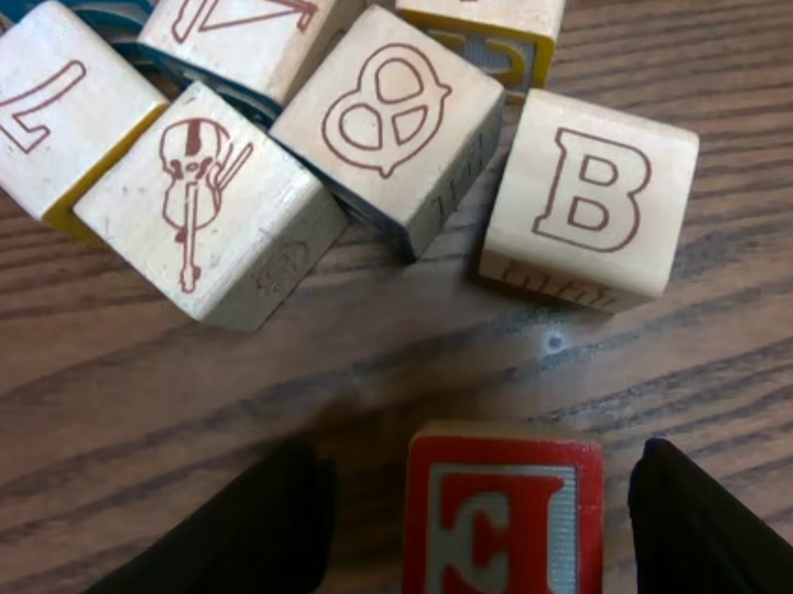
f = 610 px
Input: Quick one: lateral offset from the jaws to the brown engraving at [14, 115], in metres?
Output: 0.076 m left
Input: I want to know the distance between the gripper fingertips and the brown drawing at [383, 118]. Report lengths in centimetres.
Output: 5.9 cm
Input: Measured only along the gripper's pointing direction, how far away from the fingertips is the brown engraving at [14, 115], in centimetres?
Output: 3.2 cm
